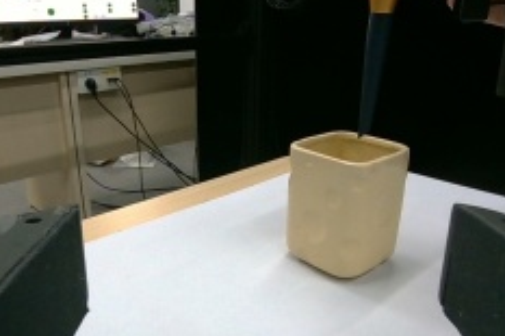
Question: Jaw opening for the cup (cm)?
Answer: 9.5

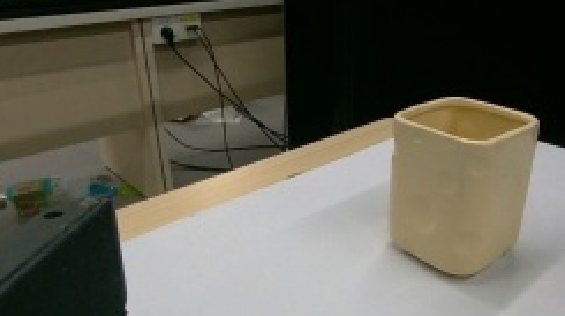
Question: Jaw opening for the cream square cup (cm)?
Answer: 9.4

